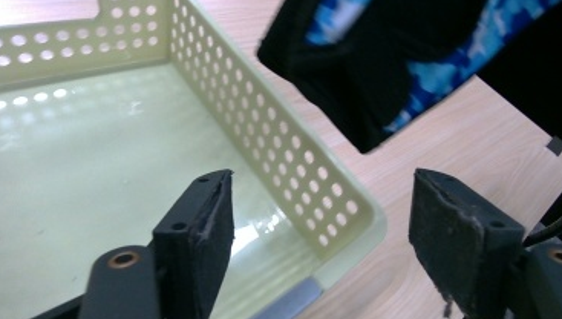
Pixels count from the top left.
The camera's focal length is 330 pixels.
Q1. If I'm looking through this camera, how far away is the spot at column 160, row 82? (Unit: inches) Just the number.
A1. 13.0

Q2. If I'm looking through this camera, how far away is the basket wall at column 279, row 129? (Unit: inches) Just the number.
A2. 9.7

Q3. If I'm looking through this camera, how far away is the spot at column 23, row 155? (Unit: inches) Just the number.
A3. 9.7

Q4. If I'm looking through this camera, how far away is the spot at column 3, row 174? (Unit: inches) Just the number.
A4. 9.2

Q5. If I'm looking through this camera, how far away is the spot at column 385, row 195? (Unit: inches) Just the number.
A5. 12.7

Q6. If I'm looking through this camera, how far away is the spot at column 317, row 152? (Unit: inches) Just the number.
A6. 8.7

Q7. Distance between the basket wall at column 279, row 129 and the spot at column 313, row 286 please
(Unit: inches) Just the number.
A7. 4.8

